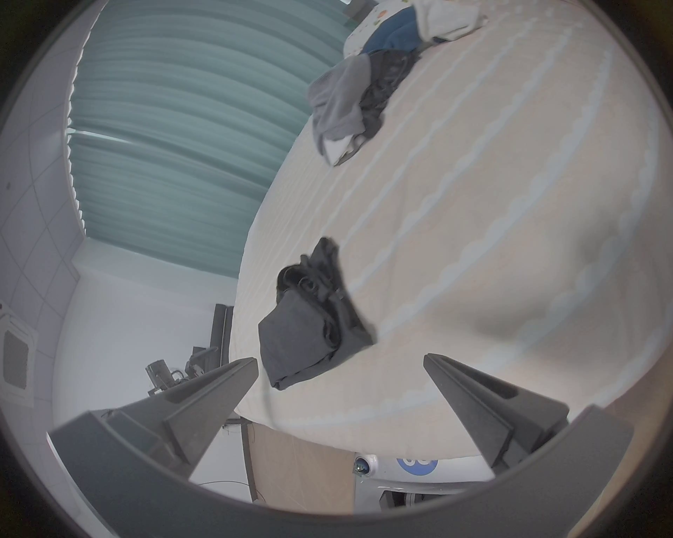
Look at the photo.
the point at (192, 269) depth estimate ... 2.22 m
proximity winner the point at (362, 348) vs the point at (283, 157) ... the point at (362, 348)
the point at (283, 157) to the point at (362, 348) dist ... 1.70 m
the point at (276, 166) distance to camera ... 1.47 m
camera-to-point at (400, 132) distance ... 0.24 m
